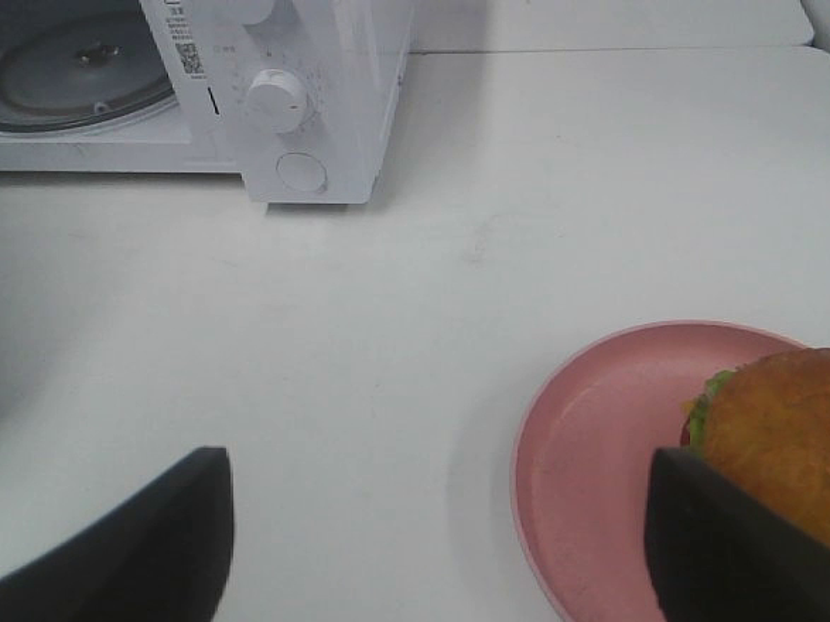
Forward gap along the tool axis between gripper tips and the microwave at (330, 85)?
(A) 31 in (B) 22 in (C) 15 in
C
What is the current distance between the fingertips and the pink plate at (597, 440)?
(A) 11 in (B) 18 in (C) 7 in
A
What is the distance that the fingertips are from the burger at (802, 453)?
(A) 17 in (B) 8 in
B
